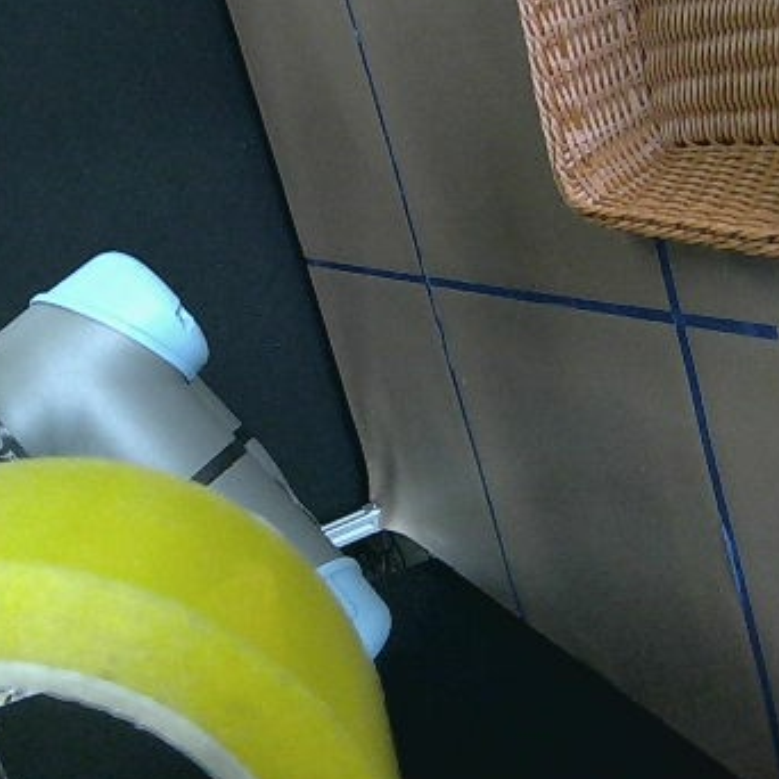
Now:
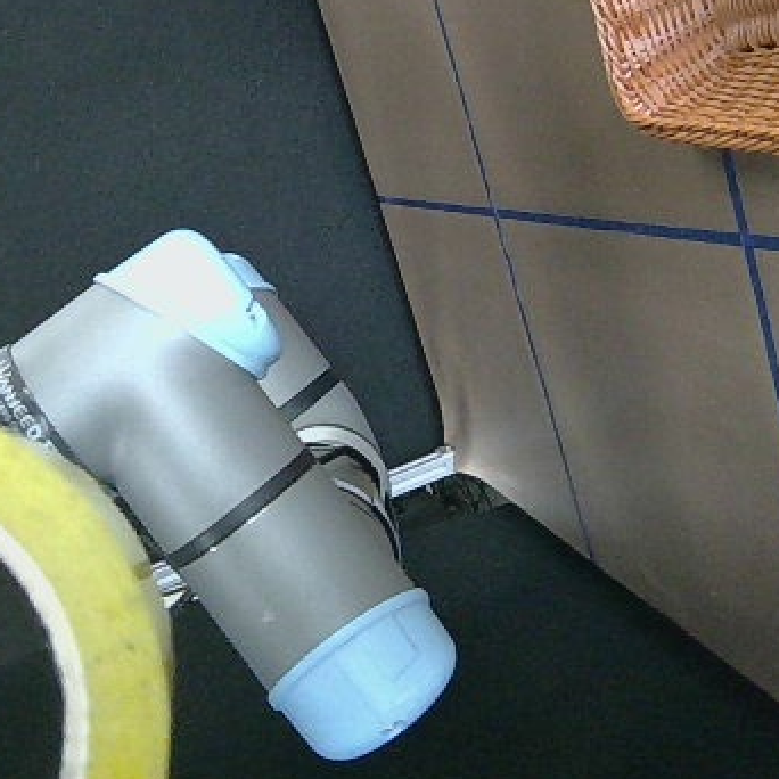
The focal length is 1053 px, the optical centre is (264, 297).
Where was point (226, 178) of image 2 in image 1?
[155, 239]
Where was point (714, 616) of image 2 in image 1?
[641, 672]
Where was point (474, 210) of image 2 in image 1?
[405, 277]
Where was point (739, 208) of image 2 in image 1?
[671, 289]
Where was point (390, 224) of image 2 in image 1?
[318, 286]
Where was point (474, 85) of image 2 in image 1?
[408, 158]
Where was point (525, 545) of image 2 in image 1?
[453, 603]
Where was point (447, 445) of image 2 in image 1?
[373, 502]
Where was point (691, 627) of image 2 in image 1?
[618, 683]
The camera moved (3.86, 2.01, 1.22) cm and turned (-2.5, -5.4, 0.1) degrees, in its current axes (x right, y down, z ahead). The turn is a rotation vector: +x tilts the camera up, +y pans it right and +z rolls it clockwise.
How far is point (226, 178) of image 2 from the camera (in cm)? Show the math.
Same point in image 1: (155, 239)
Lens distortion: small
Without the rotation = (155, 239) rotated by (2.5, 5.4, -0.1) degrees = (254, 193)
Shift in x = 254 - 226 = 28 px
Pixels from centre = 254 - 264 = -10 px
Depth = (focal length * move right - pixels from centre * move ahead) / shift = (1053 * 3.86 - (-10) * 1.22) / 28 = (4064.58 - (-12.2)) / 28 = 4076.78 / 28 = 145.6 cm
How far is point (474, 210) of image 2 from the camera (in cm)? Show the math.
Same point in image 1: (405, 277)
Lens distortion: small
Without the rotation = (405, 277) rotated by (2.5, 5.4, -0.1) degrees = (508, 230)
Shift in x = 508 - 474 = 34 px
Pixels from centre = 508 - 264 = 244 px
Depth = (focal length * move right - pixels from centre * move ahead) / shift = (1053 * 3.86 - 244 * 1.22) / 34 = (4064.58 - 297.68) / 34 = 3766.9 / 34 = 110.8 cm
